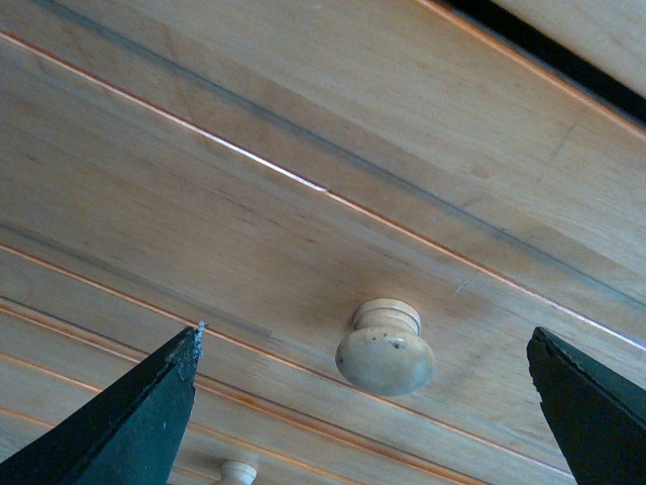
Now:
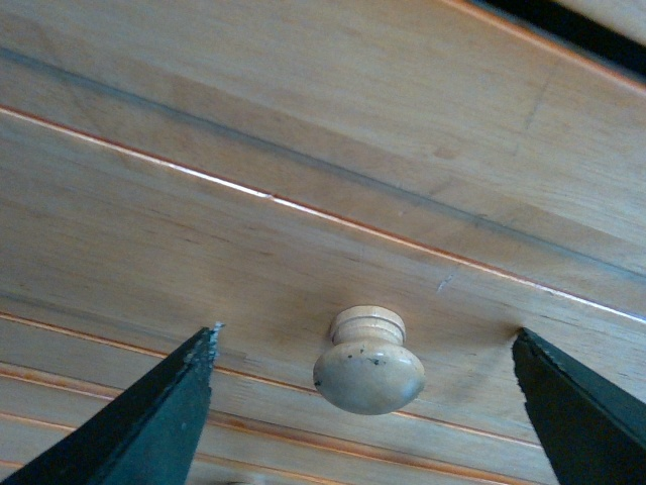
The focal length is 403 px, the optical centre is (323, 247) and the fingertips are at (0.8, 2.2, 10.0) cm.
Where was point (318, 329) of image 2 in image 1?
[342, 316]
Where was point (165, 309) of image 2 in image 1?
[207, 281]
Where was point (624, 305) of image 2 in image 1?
[617, 326]
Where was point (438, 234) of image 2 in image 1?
[464, 242]
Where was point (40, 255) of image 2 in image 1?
[110, 217]
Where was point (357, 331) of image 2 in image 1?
[379, 319]
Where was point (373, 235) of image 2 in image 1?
[408, 236]
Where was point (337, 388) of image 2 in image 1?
[358, 366]
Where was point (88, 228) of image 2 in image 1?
[159, 199]
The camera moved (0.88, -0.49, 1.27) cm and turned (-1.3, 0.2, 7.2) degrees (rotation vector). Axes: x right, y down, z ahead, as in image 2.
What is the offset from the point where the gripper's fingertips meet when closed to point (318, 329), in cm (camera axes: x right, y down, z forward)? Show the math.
Match in image 1: (342, 316)
Lens distortion: small
Without the rotation = (342, 316) rotated by (1.3, -0.2, -7.2) degrees = (348, 304)
Disparity in x = 348 - 318 = 30 px
Pixels from centre = 348 - 323 = 25 px
Depth = (focal length · move right - pixels from centre · move ahead) / disparity = (403 · 0.88 - 25 · 1.27) / 30 = (354.64 - 31.75) / 30 = 322.89 / 30 = 10.8 cm
Right of the camera = (x - centre x) · depth / focal length = (318 - 323) · 10.8 / 403 = -0.1 cm
Down from the camera = (y - centre y) · depth / focal length = (329 - 247) · 10.8 / 403 = 2.2 cm
Offset = (right, down, depth) - fingertips = (-0.1, 2.2, 10.8) - (0.8, 2.2, 10.0) = (-0.9, 0.0, 0.8) cm
Is that point where the fingertips would close? maybe
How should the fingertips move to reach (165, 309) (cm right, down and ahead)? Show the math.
Match in image 1: (207, 281)
Lens distortion: small
Without the rotation = (207, 281) rotated by (1.3, -0.2, -7.2) degrees = (210, 286)
Disparity in x = 210 - 165 = 45 px
Pixels from centre = 210 - 323 = -113 px
Depth = (focal length · move right - pixels from centre · move ahead) / disparity = (403 · 0.88 - (-113) · 1.27) / 45 = (354.64 - (-143.51)) / 45 = 498.15 / 45 = 11.1 cm
Right of the camera = (x - centre x) · depth / focal length = (165 - 323) · 11.1 / 403 = -4.4 cm
Down from the camera = (y - centre y) · depth / focal length = (309 - 247) · 11.1 / 403 = 1.7 cm
Offset = (right, down, depth) - fingertips = (-4.4, 1.7, 11.1) - (0.8, 2.2, 10.0) = (-5.2, -0.5, 1.1) cm
Is that point where the fingertips would close? no
